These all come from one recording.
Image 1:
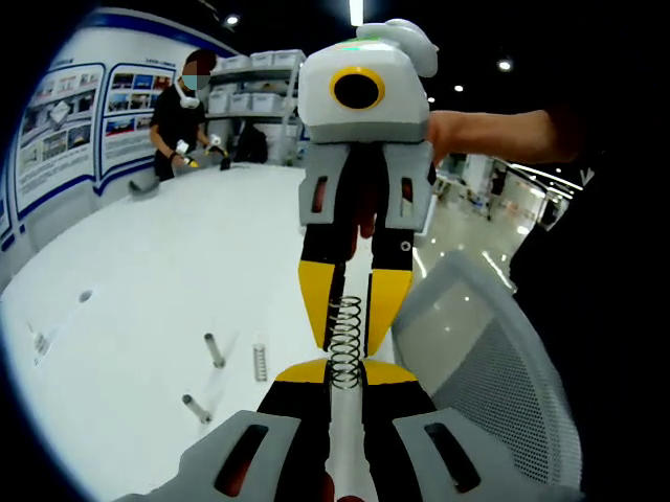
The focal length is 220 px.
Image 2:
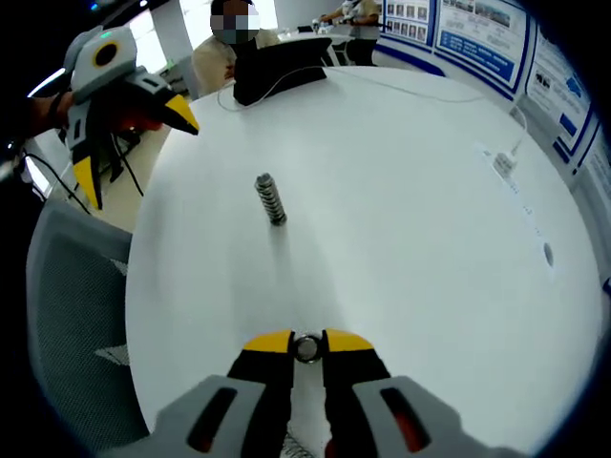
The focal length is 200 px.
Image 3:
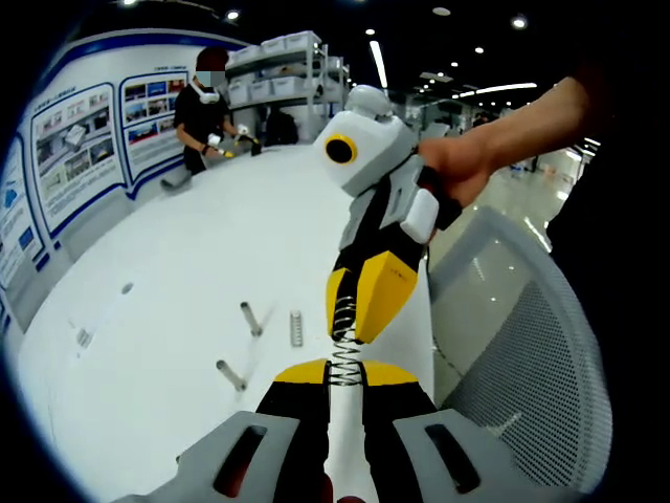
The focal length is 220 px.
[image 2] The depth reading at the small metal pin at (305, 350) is 4 inches.
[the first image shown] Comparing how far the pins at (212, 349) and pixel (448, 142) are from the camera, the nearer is pixel (448, 142).
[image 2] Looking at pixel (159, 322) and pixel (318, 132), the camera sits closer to pixel (159, 322).
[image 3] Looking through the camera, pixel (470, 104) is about 173 inches away.
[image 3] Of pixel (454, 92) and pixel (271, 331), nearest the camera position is pixel (271, 331).
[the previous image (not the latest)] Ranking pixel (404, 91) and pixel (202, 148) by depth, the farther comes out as pixel (404, 91).
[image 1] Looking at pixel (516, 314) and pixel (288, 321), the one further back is pixel (288, 321).
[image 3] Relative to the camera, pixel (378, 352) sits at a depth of 10 inches.
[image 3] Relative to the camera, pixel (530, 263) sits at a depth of 8 inches.
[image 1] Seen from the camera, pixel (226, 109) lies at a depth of 77 inches.
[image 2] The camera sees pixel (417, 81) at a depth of 16 inches.
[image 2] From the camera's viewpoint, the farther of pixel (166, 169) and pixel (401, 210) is pixel (166, 169).
